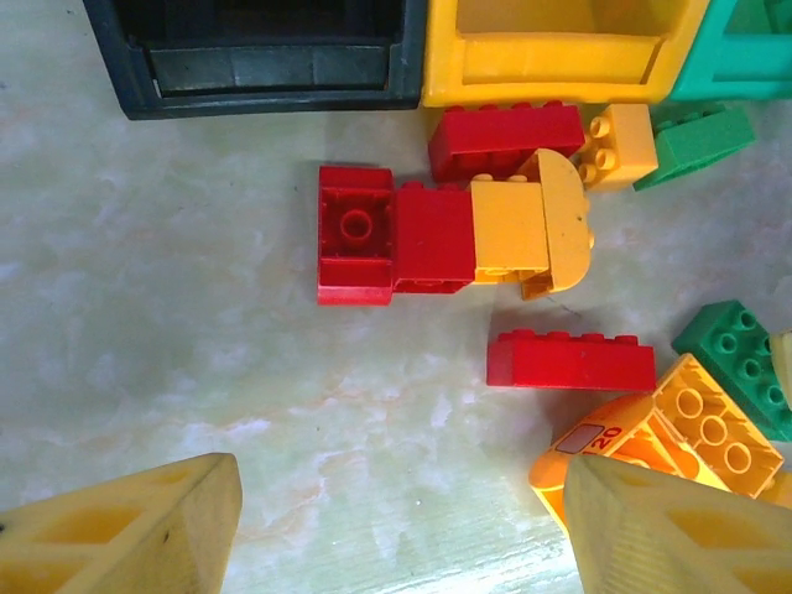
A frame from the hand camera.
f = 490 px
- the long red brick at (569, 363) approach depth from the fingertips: 9 centimetres
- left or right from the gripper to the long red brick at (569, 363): Right
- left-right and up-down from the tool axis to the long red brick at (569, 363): Right: 7 centimetres, then down: 5 centimetres
